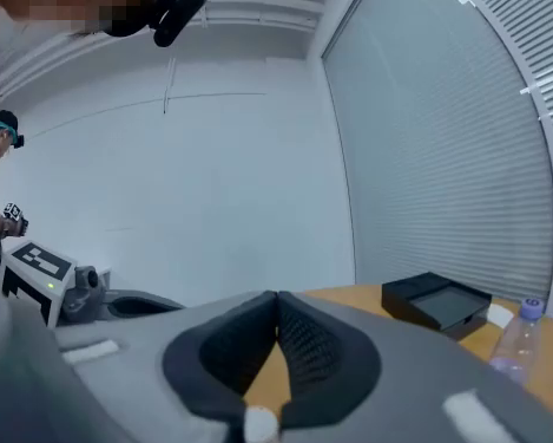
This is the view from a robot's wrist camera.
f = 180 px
camera to pixel column 413, row 236 distance pls ~72 centimetres
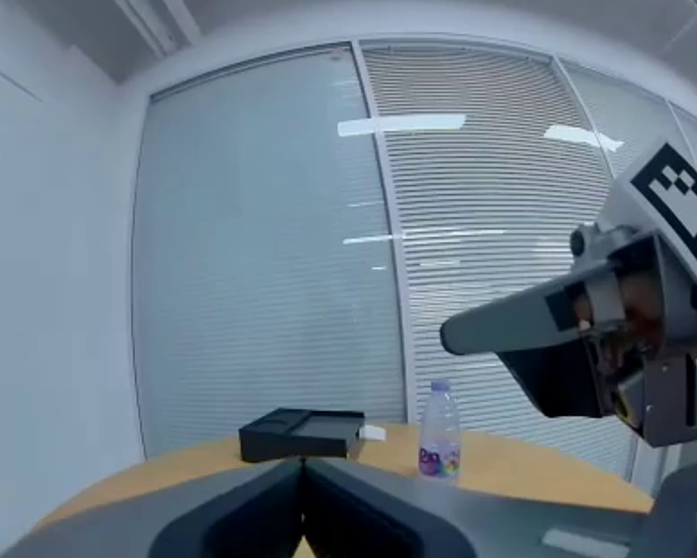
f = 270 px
camera to pixel column 475, row 232 distance pls ~101 centimetres
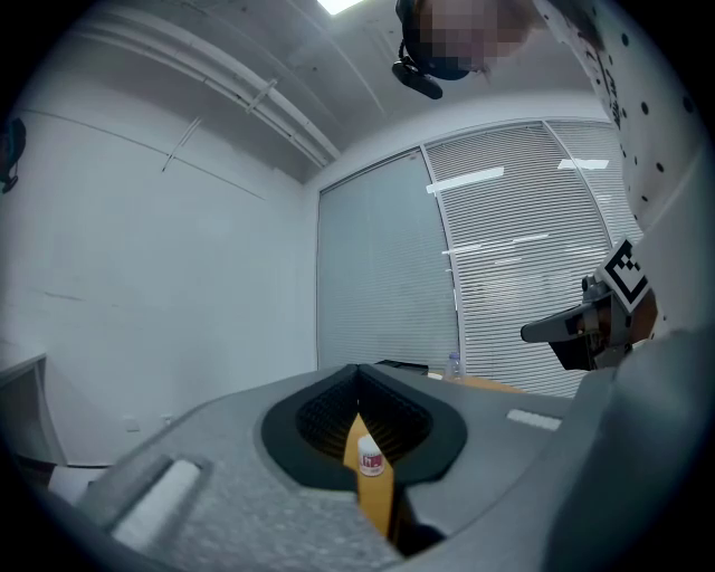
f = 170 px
camera to pixel column 283, row 255 distance pls ~151 centimetres
